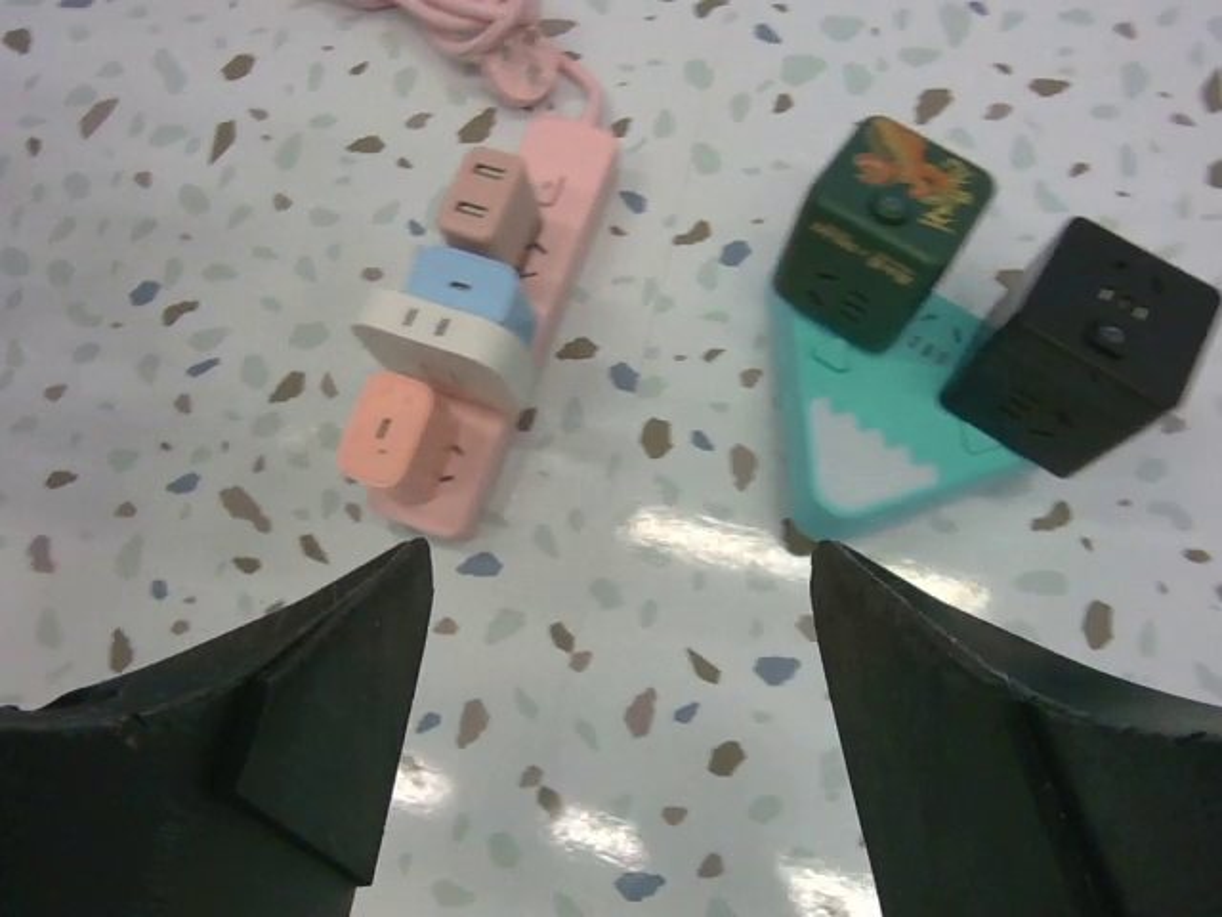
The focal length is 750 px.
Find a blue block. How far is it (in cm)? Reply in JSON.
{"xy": [455, 277], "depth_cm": 28.8}
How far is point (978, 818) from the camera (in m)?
0.079
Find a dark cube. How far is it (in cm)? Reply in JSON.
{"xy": [1083, 354], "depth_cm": 24.2}
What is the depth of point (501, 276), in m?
0.286
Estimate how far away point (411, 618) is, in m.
0.137
